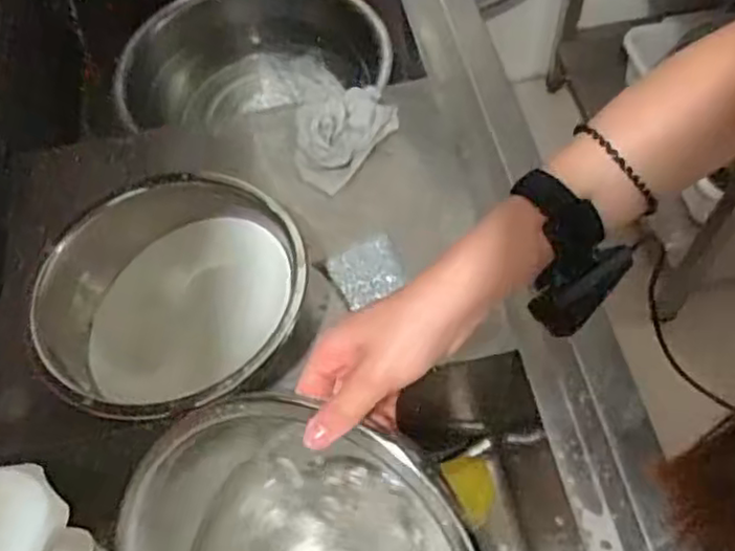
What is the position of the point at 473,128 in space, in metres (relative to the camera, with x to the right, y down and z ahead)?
(0.137, -0.190, 0.911)

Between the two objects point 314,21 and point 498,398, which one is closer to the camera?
point 498,398

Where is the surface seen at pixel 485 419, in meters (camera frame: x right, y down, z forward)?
(0.162, 0.197, 0.966)

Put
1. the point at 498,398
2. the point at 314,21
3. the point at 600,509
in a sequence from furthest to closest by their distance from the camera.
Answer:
the point at 314,21, the point at 498,398, the point at 600,509

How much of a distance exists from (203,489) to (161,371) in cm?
23.5

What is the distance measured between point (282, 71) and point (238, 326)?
755mm

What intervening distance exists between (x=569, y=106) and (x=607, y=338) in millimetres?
1637

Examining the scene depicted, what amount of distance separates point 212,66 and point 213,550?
1062mm

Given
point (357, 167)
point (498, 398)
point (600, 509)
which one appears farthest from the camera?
point (498, 398)

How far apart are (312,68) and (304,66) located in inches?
0.76

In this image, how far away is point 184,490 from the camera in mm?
574

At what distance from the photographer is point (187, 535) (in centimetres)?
56.8

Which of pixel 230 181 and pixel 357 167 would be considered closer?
pixel 230 181

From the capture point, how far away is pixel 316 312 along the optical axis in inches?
30.60

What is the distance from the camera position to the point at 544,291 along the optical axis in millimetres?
458

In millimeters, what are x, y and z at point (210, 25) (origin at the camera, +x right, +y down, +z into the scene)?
(-297, -474, 1339)

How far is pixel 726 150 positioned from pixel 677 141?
3.1 cm

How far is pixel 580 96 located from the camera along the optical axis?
213.8 centimetres

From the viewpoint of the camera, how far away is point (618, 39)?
1984 millimetres

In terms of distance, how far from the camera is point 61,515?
0.285 meters

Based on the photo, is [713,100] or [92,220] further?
[92,220]

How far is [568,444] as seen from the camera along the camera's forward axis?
2.226 ft

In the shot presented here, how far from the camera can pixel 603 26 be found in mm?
1941
